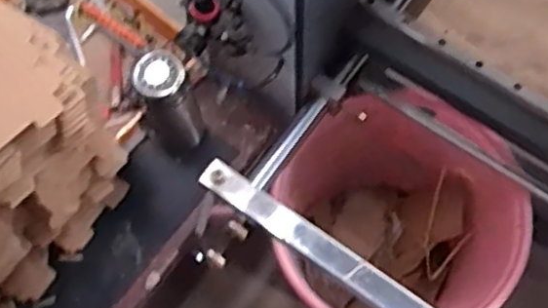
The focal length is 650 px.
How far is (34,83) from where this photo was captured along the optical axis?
666 mm

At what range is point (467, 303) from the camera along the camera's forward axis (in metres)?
1.046

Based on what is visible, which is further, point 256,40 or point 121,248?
point 121,248

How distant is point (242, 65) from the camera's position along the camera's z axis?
0.909 m

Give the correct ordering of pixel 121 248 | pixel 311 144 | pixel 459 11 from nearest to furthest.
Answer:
pixel 121 248 → pixel 311 144 → pixel 459 11

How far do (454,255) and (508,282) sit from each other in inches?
8.85

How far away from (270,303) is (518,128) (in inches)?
26.87

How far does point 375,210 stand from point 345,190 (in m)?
0.089

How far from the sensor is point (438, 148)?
1.355m

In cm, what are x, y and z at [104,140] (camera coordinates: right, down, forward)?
(-20.4, -1.6, 80.1)

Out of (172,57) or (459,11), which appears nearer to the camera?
(172,57)

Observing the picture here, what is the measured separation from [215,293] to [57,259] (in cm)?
50.2

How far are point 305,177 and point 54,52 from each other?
0.662 metres

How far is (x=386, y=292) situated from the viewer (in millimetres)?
663

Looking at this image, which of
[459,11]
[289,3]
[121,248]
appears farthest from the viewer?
[459,11]

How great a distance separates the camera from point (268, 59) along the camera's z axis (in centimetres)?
89.4

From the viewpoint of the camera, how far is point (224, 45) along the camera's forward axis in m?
0.920

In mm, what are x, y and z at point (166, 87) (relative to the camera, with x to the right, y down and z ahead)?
(-141, -88, 861)

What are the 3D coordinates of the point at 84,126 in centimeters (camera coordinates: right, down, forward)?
(-20.2, -3.0, 70.7)

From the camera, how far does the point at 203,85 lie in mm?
1073

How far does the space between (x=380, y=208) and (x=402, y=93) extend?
1.418 ft

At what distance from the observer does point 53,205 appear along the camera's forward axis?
30.92 inches
